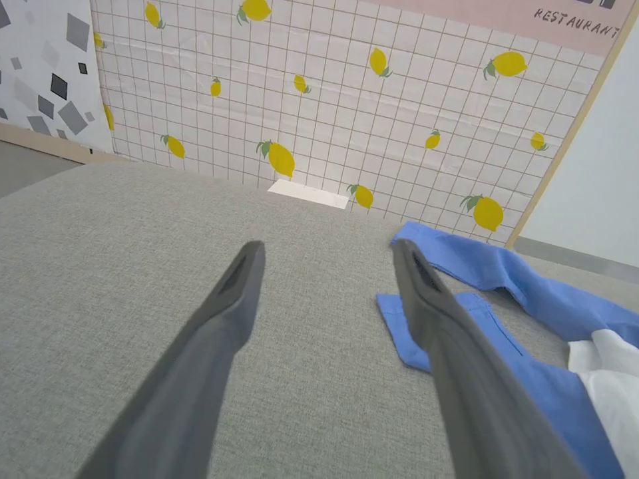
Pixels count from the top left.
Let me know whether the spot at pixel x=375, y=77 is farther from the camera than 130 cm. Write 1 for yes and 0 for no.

0

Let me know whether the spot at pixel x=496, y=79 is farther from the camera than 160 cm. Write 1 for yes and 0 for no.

0

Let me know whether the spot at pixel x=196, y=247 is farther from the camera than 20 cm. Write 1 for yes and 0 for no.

1

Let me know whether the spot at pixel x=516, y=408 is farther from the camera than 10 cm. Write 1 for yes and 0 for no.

0

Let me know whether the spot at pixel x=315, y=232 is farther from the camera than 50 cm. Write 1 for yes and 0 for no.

0

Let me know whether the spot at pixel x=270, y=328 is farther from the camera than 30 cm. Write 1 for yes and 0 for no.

0

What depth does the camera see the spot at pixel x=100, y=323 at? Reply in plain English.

The distance between the lens and the spot at pixel x=100, y=323 is 21.8 cm.

